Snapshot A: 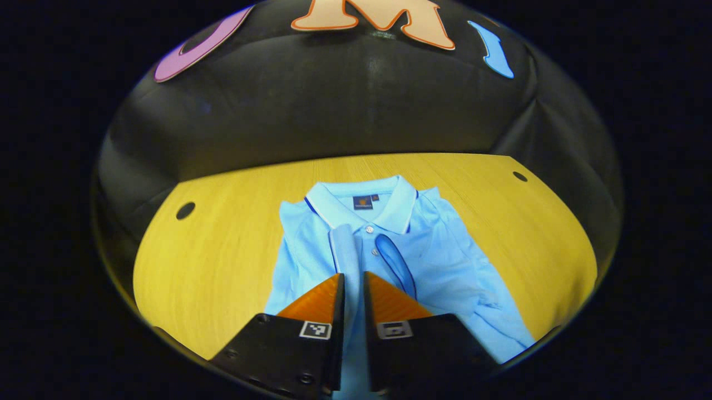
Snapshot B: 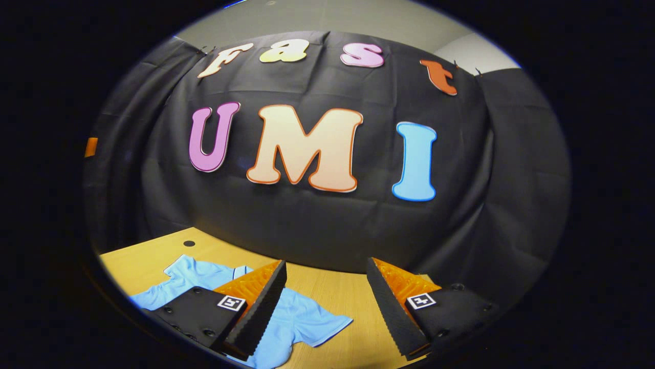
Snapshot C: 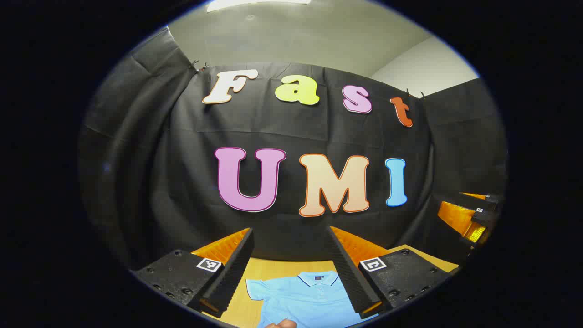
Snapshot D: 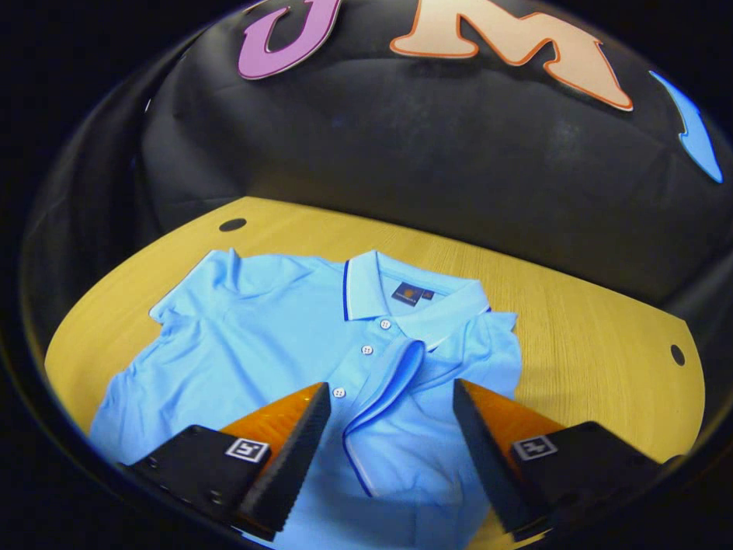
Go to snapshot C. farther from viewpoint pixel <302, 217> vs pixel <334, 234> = Pixel <302, 217>.
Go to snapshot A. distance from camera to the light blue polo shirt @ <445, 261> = 17cm.
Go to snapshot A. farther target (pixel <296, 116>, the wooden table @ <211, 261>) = Pixel <296, 116>.
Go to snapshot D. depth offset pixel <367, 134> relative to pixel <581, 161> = 12cm.
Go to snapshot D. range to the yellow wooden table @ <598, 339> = 19cm.
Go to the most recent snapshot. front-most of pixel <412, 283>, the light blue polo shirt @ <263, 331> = The light blue polo shirt @ <263, 331>.
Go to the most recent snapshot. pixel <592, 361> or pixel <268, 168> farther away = Pixel <268, 168>.
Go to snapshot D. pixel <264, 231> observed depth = 41cm.
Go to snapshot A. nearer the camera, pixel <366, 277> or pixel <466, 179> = Pixel <366, 277>.
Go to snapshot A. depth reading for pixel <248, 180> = 31cm.
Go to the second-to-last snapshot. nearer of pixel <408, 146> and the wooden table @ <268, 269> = The wooden table @ <268, 269>.
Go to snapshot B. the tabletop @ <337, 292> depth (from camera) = 39cm.
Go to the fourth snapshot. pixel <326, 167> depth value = 40cm.
